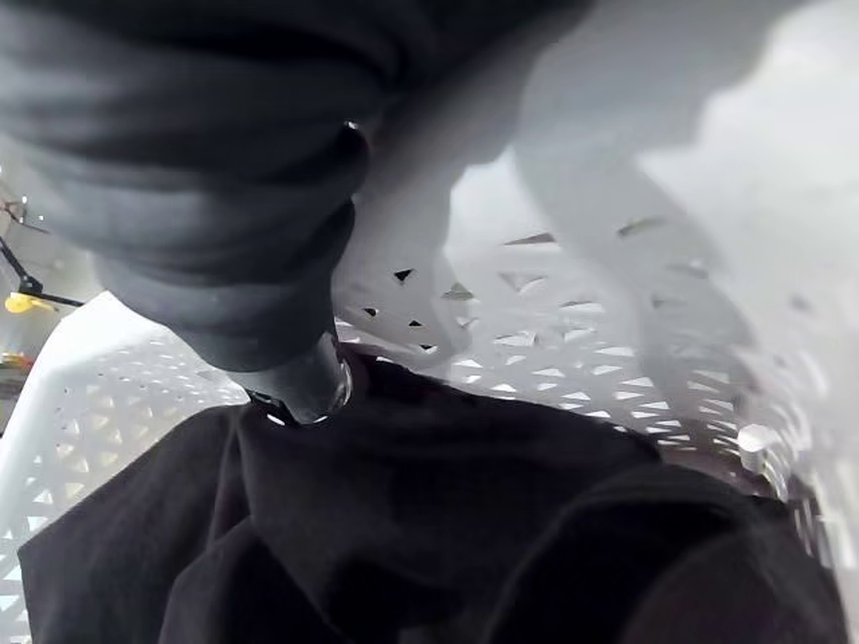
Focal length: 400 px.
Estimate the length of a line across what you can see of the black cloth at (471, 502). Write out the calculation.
Real size ≈ 22.4 cm
Edges: (83, 502), (772, 502)
Size in the image = 772 - 83 = 689 px
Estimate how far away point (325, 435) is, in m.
0.117
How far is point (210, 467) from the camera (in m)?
0.146
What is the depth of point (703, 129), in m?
0.053
